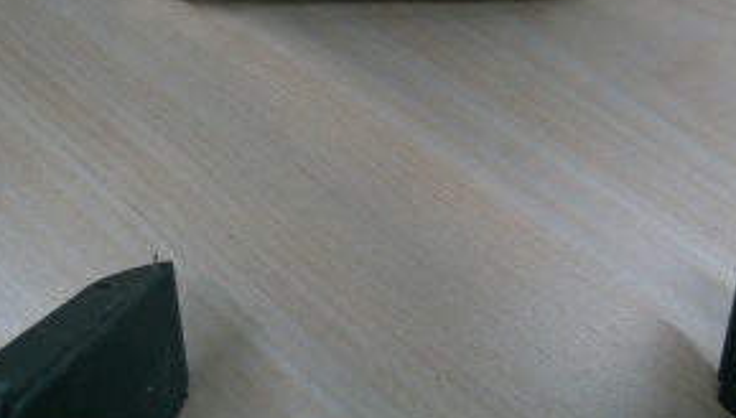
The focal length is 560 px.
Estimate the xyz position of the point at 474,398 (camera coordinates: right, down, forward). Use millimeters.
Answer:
(19, 33, 93)

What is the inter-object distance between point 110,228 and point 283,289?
3.9 cm

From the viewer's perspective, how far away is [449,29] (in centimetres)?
13.8

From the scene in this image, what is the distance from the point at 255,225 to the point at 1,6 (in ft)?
0.318

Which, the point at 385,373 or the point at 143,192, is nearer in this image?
the point at 385,373

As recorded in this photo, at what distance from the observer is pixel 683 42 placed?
13.2cm

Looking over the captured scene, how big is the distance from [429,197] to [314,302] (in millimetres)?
32

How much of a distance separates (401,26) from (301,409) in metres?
0.093

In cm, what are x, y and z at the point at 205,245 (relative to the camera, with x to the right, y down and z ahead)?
(-3.2, 0.7, 11.2)

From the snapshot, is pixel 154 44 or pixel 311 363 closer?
pixel 311 363

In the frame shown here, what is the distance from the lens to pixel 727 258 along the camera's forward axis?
0.103 meters

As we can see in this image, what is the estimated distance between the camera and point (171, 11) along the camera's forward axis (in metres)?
0.146

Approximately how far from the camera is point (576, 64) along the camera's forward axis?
130 millimetres

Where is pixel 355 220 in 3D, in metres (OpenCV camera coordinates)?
(-0.002, 0.002, 0.113)

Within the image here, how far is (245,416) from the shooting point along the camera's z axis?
9.4 centimetres

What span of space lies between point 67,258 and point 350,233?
0.056 m

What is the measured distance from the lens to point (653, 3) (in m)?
0.139

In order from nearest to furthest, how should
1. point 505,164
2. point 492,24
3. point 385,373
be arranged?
point 385,373
point 505,164
point 492,24

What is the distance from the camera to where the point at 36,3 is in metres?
0.150

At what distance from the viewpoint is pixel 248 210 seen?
115 mm

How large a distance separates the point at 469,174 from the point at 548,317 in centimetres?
3.4

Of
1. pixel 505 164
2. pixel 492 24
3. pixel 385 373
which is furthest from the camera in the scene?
pixel 492 24

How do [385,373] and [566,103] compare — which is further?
[566,103]
